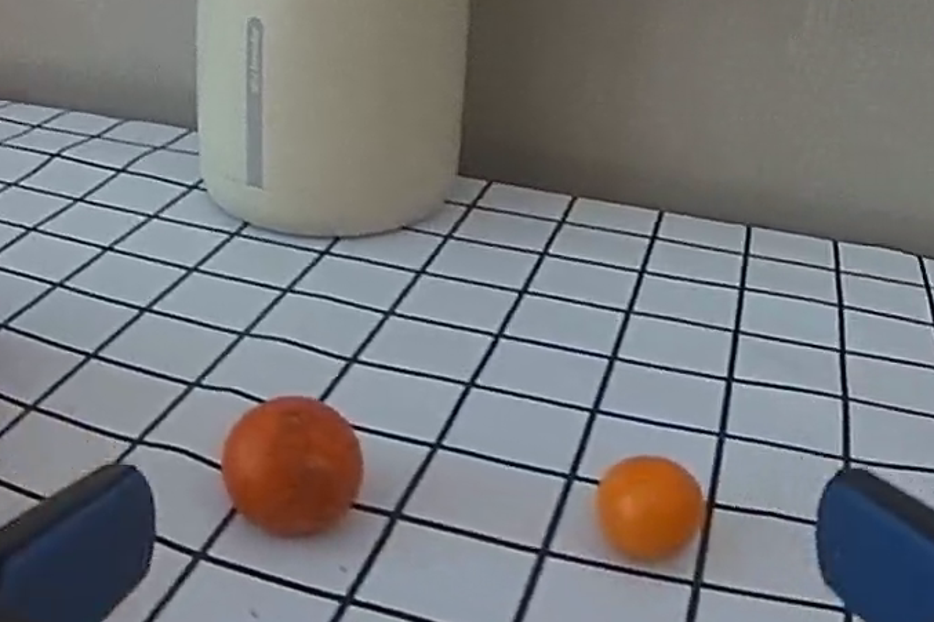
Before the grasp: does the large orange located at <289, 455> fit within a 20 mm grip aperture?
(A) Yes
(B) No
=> (B) No
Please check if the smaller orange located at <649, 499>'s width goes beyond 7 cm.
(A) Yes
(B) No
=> (B) No
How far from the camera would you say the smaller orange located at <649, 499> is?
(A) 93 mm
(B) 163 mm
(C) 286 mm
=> (C) 286 mm
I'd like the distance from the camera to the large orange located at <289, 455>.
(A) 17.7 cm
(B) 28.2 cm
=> (B) 28.2 cm
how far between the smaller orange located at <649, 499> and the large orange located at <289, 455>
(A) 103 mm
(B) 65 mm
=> (A) 103 mm
